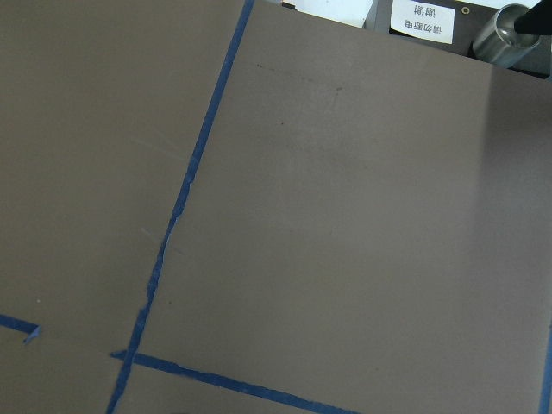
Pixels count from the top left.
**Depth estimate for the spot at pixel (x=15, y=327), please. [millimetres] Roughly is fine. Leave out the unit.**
376

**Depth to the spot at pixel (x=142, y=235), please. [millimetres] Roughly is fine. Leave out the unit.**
397

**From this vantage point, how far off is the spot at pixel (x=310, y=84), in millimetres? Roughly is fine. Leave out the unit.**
436

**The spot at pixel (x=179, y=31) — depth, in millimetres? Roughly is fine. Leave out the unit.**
439

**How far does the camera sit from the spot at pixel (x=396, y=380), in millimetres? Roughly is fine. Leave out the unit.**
384

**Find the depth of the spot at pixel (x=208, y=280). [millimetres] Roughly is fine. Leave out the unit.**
392

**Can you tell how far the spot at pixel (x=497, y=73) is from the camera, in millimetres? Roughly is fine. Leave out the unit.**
447

